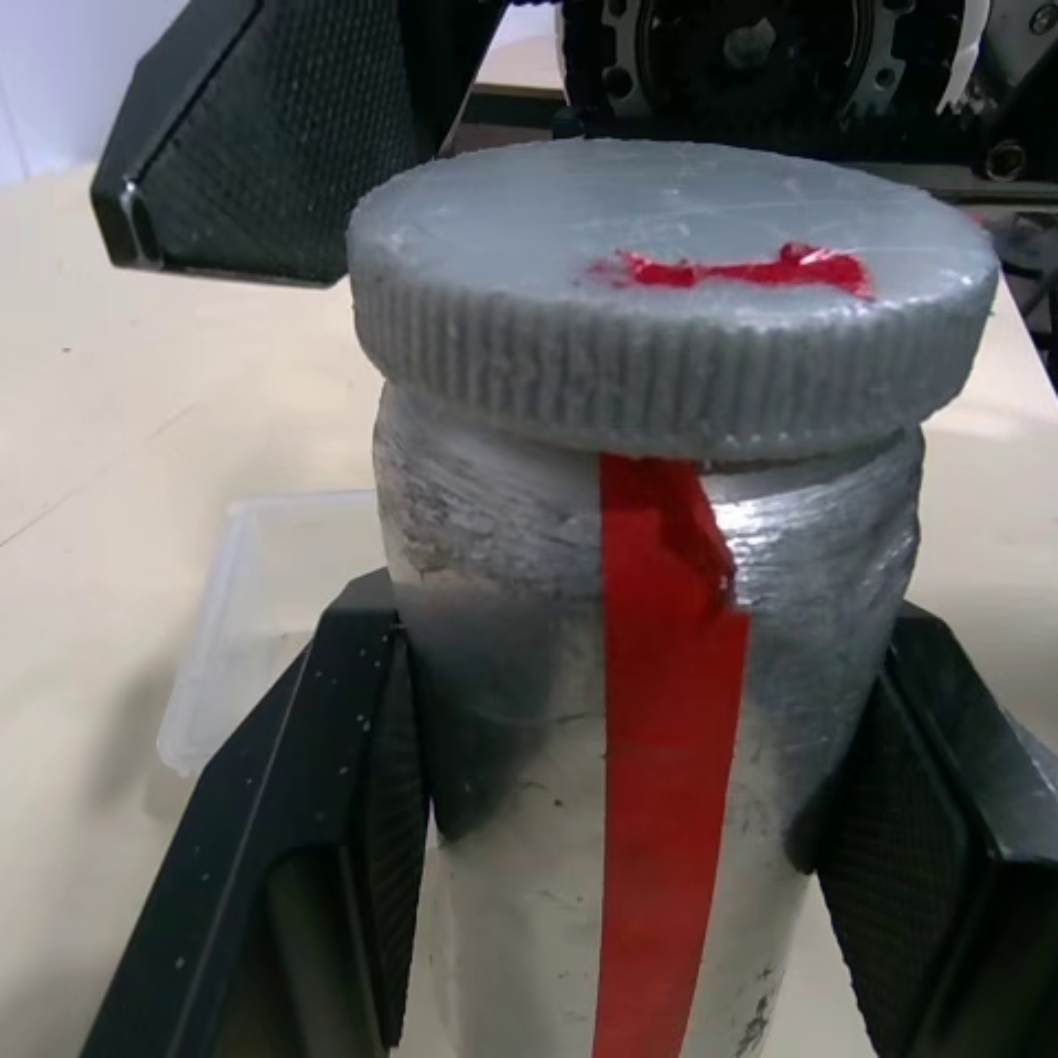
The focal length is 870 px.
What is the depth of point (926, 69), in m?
0.100
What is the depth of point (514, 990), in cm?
8.3
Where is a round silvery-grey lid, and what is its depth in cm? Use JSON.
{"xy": [580, 292], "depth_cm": 5.3}
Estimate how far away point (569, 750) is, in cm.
6.4
